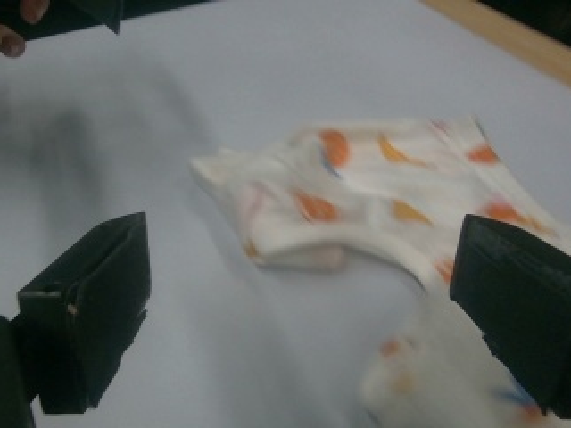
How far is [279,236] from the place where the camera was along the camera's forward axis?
8.77 inches

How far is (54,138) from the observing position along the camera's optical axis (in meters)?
0.29

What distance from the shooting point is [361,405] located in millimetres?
181

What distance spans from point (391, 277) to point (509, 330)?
0.14m

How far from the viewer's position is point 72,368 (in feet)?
0.20

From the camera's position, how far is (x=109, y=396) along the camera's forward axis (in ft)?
0.58

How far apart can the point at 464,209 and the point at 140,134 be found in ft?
0.78

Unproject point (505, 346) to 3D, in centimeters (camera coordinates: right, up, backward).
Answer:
(4.4, -2.6, -8.0)

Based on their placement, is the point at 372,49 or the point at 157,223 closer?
the point at 157,223

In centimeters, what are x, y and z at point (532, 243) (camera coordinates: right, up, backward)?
(4.9, -0.6, -8.0)

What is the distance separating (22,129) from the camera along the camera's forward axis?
0.30 m

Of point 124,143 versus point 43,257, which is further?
point 124,143

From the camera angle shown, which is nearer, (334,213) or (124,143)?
(334,213)

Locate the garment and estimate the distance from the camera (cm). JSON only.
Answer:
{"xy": [382, 195], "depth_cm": 25.9}

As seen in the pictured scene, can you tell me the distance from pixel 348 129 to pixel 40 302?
273 millimetres

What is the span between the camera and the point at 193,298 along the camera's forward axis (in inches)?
8.30

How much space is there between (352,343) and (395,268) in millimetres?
51

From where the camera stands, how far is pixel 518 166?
282mm
